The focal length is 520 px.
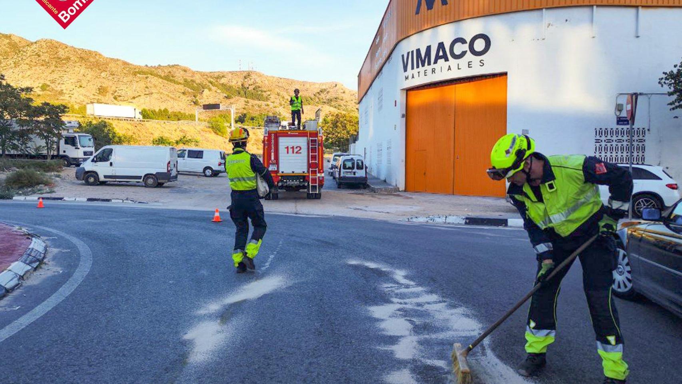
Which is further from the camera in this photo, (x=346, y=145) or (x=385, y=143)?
(x=346, y=145)

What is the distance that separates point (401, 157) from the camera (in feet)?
80.4

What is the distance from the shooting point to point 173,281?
6719mm

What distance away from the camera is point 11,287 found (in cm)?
631

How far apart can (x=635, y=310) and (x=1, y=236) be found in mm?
10147

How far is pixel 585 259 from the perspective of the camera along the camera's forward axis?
3.67 meters

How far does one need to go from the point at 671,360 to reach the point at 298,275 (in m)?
4.30

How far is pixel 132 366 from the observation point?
13.0 ft

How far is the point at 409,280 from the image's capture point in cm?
682

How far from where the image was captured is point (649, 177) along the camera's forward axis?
46.9 ft

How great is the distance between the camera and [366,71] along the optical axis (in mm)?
40625

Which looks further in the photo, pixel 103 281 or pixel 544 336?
pixel 103 281

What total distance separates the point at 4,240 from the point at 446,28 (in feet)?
57.0

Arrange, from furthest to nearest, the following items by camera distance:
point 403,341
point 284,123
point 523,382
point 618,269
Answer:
point 284,123 > point 618,269 > point 403,341 > point 523,382

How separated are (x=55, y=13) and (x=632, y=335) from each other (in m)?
14.7

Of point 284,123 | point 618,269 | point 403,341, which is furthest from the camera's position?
point 284,123

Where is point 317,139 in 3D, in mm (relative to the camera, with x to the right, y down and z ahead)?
(-887, -1960, 19484)

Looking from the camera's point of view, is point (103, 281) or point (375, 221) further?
point (375, 221)

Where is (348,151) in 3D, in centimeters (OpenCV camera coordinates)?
(106, -545, 7088)

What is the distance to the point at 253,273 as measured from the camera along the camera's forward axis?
7.21m

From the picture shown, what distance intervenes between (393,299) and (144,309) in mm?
2703

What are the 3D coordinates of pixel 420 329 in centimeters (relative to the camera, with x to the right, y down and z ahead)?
(74, 128, 487)

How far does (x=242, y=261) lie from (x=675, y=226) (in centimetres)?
503
